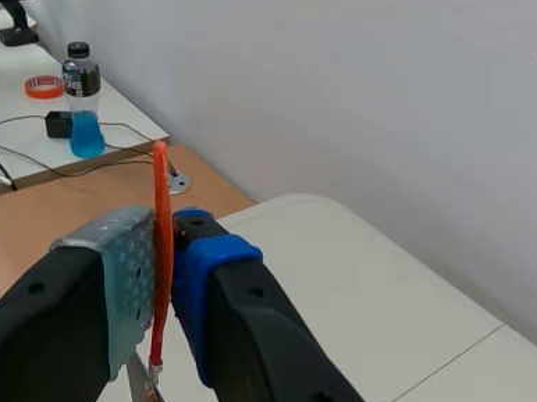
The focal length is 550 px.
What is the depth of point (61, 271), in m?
0.093
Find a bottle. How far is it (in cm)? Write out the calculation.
Position in the image: (82, 77)
Opposite edges: (78, 42), (89, 157)
Apparent size = √((89 − 78)² + (157 − 42)²) = 116 px
Real size ≈ 22.5 cm
Distance from the camera = focal length × real size ÷ apparent size = 550 × 22.5 ÷ 116 = 106.7 cm
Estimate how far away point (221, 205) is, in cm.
100.1
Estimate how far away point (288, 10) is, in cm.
79.2
